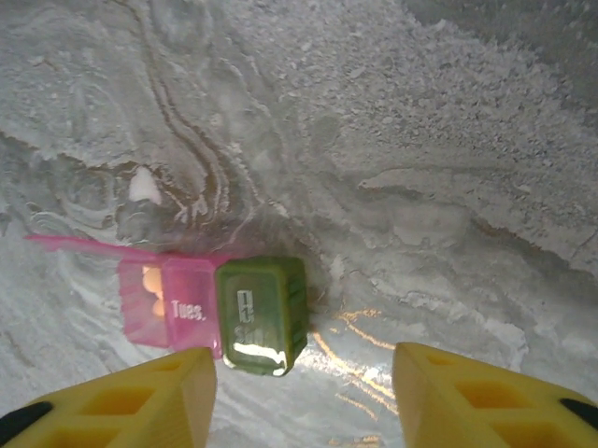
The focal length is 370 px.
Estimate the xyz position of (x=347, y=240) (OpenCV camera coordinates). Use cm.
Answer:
(1.8, 0.6, 13.8)

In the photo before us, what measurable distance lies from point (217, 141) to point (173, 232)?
0.050 meters

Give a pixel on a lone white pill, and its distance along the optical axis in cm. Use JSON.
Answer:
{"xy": [143, 185], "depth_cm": 17.9}

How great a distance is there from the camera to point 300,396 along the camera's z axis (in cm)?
15.4

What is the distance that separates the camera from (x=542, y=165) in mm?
109

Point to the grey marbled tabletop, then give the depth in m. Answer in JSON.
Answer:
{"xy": [420, 187], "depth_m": 0.124}

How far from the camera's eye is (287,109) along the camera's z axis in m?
0.142

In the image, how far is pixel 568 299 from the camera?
109 millimetres

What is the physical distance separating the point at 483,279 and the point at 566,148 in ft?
0.151

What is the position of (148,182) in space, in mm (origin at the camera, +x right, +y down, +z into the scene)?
(-74, -21, 178)

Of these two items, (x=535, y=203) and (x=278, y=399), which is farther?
(x=278, y=399)

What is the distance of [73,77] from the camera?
193mm

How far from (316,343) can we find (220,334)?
3.9 centimetres

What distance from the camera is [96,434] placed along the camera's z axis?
0.058m

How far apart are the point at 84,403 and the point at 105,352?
16.6 centimetres

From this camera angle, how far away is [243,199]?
15.5 cm

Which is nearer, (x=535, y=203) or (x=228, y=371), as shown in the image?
(x=535, y=203)

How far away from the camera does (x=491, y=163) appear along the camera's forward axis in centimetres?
11.4

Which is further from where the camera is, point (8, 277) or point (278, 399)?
point (8, 277)
